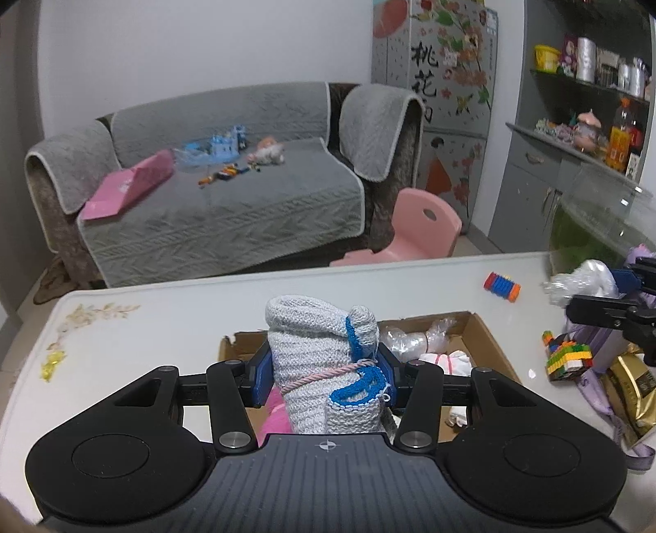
Q1. Relative to the camera, is point (297,357) farther off than point (113,167)?
A1. No

Q2. Give a pixel on a toy brick model, and its distance along the optical axis in centimeters.
A2. (568,357), 30.3 centimetres

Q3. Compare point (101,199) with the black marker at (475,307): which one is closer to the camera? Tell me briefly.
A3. This photo doesn't show any black marker.

Q4. Give a pixel on the grey sofa, and its distance along the optical axis in centimeters.
A4. (230,213), 104.3 centimetres

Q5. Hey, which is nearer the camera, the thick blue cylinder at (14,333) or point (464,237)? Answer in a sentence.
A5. I can't tell, because I don't see any thick blue cylinder.

